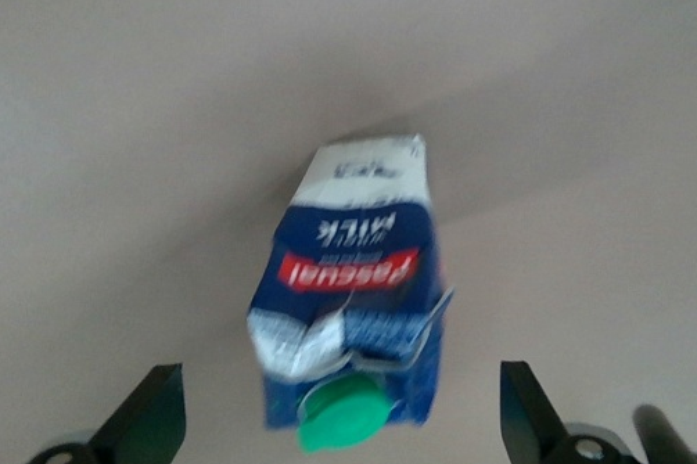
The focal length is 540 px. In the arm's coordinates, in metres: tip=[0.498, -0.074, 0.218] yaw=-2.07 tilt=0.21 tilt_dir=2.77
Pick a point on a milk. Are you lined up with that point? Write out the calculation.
Milk: pixel (355, 312)
Spot straight below the gripper: (343, 330)
Offset right in the image ≈ 0.004 m
Offset up in the image ≈ 0.005 m
Image right, in the arm's axes = (cos(yaw), sin(yaw)) = (cos(-2.07), sin(-2.07)) = (-0.479, -0.878)
Image up, in the arm's axes = (-sin(yaw), cos(yaw)) = (0.878, -0.479)
Move = offset right × image right + offset up × image up = 0.004 × (-0.479, -0.878) + 0.005 × (0.878, -0.479) = (0.002, -0.006) m
New position = tip + move = (0.498, -0.074) + (0.002, -0.006) = (0.500, -0.080) m
Distance to move = √(0.002² + (-0.006)²) = 0.006 m
Lined up (within 0.02 m)? 0.006 < 0.02, so yes
